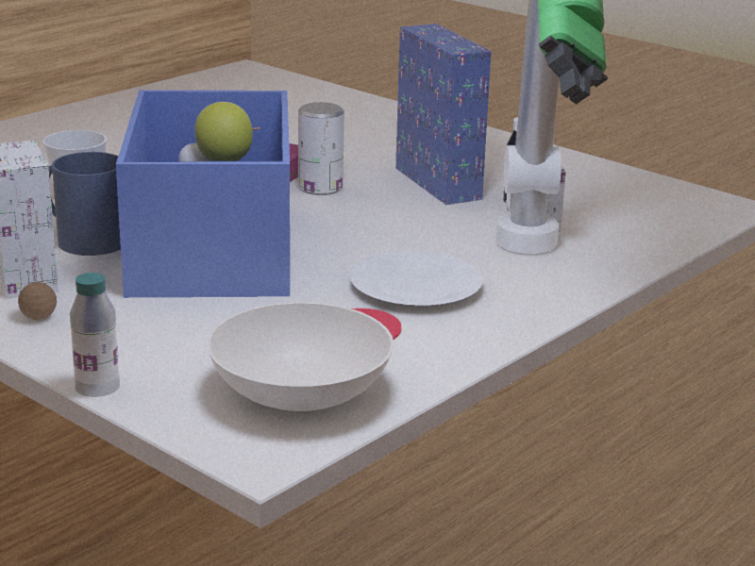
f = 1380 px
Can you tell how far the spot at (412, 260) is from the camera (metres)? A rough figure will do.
Approx. 1.8 metres.
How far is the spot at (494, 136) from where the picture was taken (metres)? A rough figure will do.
Approx. 2.3 metres.
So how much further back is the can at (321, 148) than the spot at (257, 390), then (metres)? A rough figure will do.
Approx. 0.6 metres.
